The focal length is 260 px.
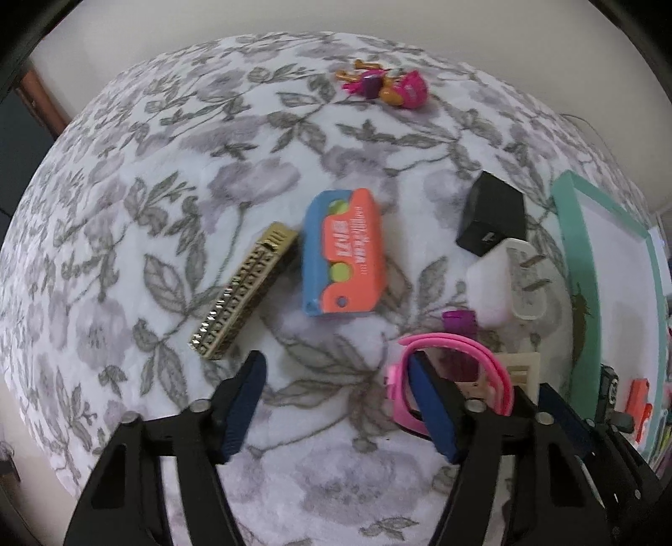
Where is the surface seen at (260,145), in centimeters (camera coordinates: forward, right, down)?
(17.5, -5.9, -11.3)

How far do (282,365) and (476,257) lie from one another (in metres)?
0.138

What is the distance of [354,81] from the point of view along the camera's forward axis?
180mm

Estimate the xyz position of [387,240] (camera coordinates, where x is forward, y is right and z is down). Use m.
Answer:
(0.153, 0.032, -0.029)

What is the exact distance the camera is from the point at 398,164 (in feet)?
0.557

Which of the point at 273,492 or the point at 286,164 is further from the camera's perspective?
the point at 286,164

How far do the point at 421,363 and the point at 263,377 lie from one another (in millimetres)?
69

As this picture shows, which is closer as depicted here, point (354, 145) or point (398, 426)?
point (398, 426)

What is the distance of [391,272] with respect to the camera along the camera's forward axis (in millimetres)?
148

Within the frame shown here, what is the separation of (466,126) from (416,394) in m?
0.234

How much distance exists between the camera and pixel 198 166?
0.171 m

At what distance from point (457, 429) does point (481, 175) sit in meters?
0.155

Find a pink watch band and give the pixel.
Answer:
[445, 337]

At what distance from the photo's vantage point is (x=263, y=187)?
163 millimetres

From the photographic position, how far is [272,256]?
0.130m

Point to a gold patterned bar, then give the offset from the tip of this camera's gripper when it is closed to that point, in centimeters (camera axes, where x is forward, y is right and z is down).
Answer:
(244, 290), offset (-0.5, -4.6, -3.4)

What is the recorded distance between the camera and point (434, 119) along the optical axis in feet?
0.612

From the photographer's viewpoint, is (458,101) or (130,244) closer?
(130,244)

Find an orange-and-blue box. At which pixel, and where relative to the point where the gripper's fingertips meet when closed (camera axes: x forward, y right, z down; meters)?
(342, 258), offset (-0.002, 0.004, -0.050)

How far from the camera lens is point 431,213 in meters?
0.159
